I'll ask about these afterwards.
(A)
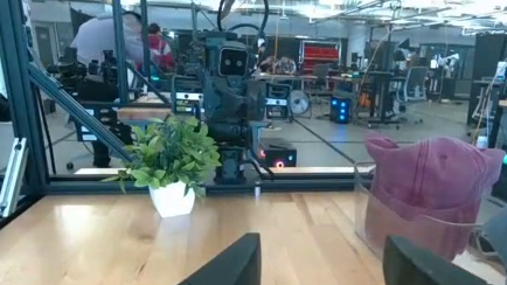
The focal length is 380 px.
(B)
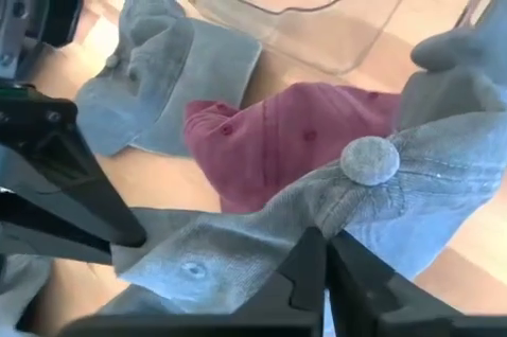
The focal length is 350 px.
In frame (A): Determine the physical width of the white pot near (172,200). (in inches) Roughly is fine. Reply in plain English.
Close to 3 inches.
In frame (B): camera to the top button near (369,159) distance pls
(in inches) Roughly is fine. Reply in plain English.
I'd say 4 inches.
